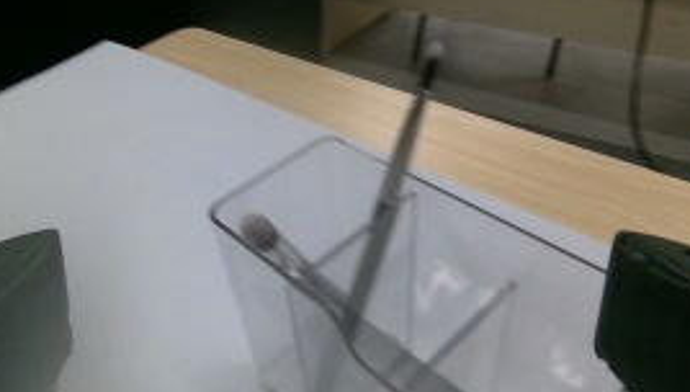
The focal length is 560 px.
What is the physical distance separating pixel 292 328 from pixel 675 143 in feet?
4.877

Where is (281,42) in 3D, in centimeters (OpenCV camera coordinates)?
(-14.8, -35.3, 129.1)

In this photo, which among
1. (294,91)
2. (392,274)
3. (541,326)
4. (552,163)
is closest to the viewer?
(541,326)

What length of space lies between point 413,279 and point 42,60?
0.819 metres

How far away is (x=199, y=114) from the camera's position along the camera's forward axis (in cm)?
43.0

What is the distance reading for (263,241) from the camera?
13.9 cm

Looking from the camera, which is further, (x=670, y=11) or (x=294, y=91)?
(x=670, y=11)

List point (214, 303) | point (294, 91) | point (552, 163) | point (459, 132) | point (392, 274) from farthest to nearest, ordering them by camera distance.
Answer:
1. point (294, 91)
2. point (459, 132)
3. point (552, 163)
4. point (214, 303)
5. point (392, 274)

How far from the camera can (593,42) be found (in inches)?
51.95

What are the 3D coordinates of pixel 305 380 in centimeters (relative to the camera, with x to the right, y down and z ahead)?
(-1.5, 6.7, 20.1)

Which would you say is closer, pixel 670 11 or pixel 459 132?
pixel 459 132

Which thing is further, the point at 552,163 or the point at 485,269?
the point at 552,163

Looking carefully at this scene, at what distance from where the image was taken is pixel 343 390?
17.6cm

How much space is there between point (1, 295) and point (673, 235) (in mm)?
349

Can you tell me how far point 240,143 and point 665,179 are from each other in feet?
0.903

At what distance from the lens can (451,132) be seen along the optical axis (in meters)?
0.425

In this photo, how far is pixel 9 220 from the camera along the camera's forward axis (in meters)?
0.346

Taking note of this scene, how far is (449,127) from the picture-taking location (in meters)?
0.431

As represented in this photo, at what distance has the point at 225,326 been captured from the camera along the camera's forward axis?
0.273 m

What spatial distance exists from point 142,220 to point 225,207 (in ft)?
0.556

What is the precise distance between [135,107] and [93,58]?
124 millimetres

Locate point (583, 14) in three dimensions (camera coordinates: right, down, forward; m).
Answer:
(0.517, -0.398, 1.300)

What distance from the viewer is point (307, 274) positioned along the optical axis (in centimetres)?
17.0
